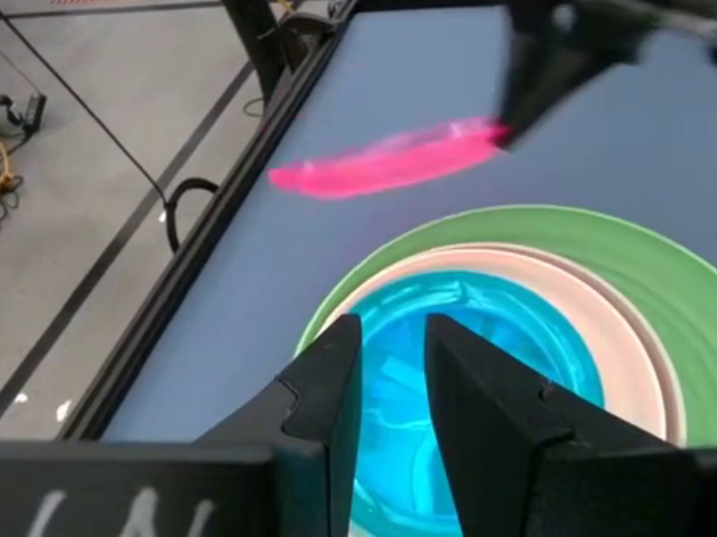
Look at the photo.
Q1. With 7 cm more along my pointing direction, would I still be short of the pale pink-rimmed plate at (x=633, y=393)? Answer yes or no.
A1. Yes

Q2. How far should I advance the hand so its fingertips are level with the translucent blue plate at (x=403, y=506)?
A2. 10.0 cm

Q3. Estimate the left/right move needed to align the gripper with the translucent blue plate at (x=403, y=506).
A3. Right: 1.7 cm

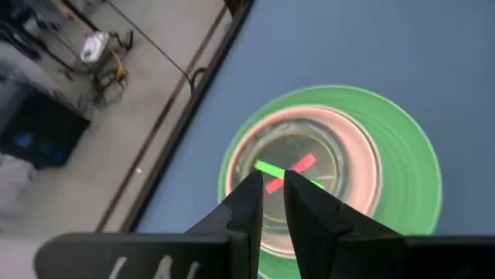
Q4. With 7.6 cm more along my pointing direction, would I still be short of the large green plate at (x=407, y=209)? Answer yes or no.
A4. Yes

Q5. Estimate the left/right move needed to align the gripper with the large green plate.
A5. Right: 15.2 cm

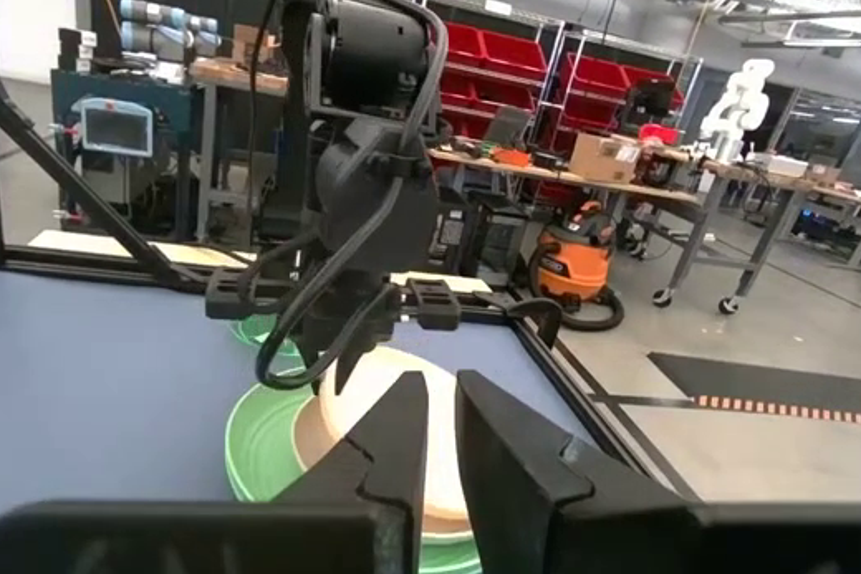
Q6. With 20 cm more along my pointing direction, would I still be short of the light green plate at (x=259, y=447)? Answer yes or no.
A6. Yes

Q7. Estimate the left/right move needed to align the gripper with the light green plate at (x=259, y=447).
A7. Left: 11.2 cm

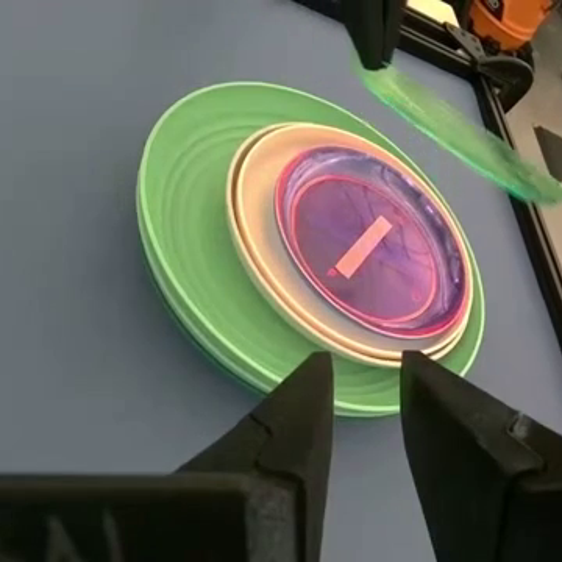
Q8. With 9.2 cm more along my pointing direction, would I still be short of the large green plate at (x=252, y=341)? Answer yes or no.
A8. Yes

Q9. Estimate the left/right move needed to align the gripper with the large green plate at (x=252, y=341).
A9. Left: 4.3 cm

